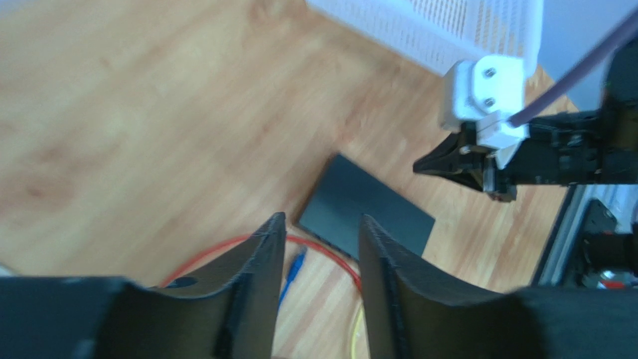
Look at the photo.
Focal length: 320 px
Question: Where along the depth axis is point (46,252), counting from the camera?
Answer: 292 mm

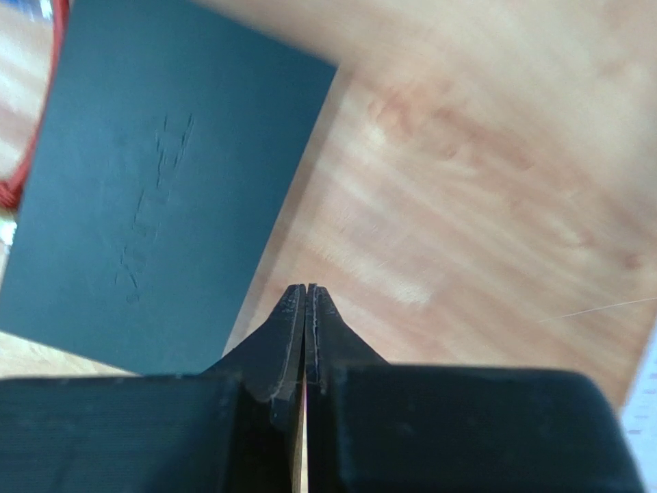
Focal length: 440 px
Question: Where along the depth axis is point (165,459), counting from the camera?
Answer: 30 mm

